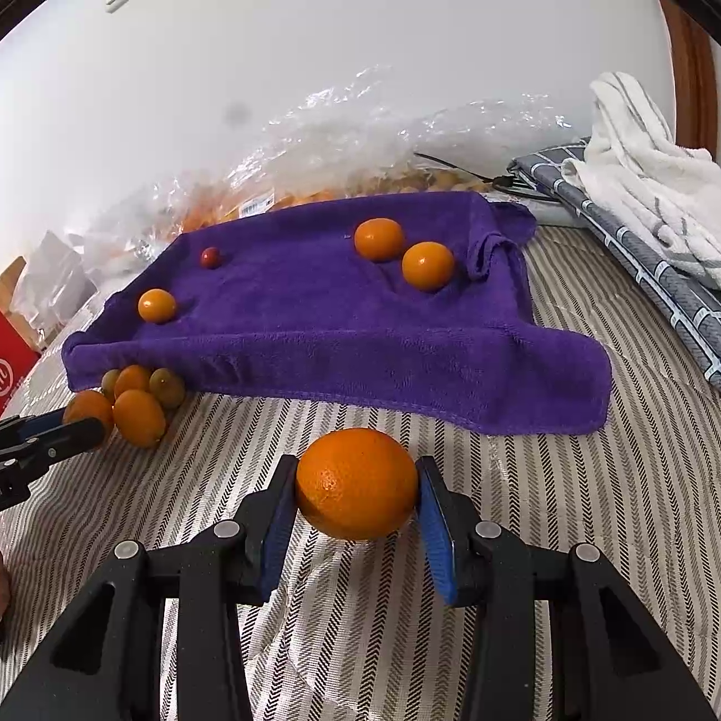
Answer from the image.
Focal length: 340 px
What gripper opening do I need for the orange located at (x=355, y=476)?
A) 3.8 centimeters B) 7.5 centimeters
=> A
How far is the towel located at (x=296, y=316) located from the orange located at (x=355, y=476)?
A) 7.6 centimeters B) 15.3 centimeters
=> B
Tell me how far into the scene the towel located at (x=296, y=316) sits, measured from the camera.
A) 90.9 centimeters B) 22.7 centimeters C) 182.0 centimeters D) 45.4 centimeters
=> B
